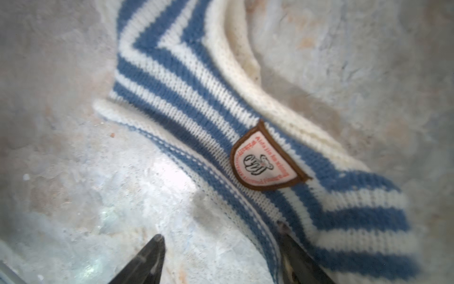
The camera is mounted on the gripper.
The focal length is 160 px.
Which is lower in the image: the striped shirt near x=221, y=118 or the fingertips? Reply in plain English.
In the image, the fingertips appear lower than the striped shirt near x=221, y=118.
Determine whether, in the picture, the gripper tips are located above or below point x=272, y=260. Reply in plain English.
The gripper tips appear above point x=272, y=260 in the picture.
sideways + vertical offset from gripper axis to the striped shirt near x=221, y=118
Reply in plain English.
It's 0.003 m right and 0.066 m up in the gripper's frame.
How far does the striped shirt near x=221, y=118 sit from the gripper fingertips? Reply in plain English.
Looks like 0.068 m.
